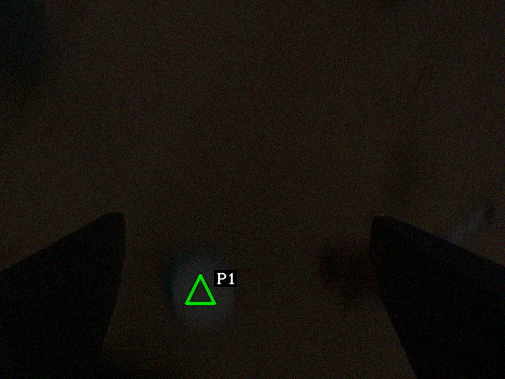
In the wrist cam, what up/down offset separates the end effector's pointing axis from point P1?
Point P1 is 6 centimeters down.
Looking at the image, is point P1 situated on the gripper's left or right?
Left, that's it.
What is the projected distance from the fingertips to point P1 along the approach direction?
6 centimeters or so.
